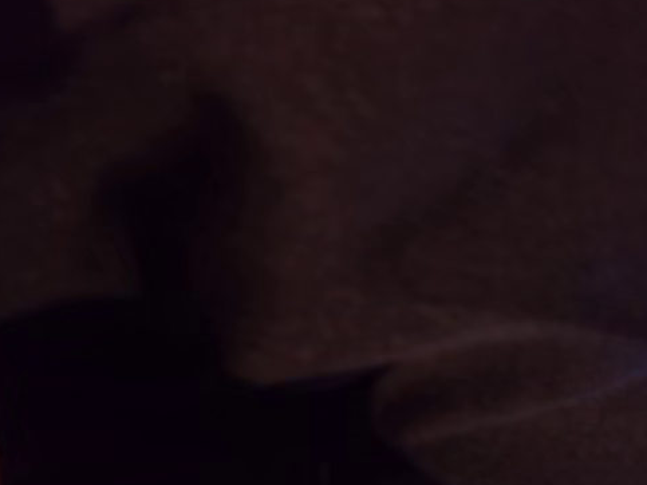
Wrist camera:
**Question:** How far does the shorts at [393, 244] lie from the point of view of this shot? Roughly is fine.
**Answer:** 130 millimeters

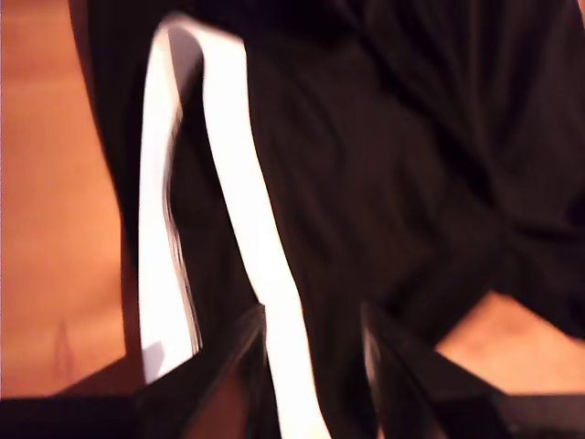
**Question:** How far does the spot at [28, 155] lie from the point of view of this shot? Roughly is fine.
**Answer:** 229 millimeters

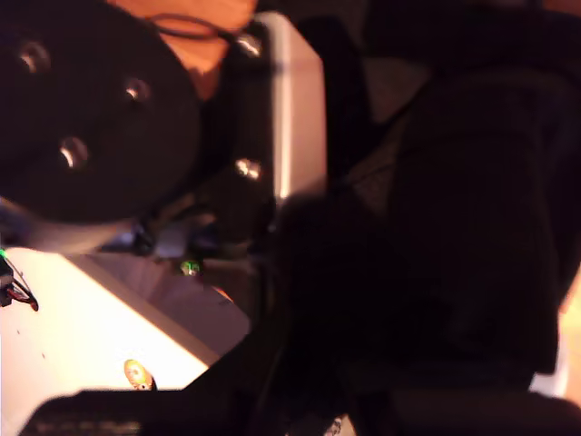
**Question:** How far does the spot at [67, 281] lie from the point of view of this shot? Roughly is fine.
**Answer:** 467 millimeters

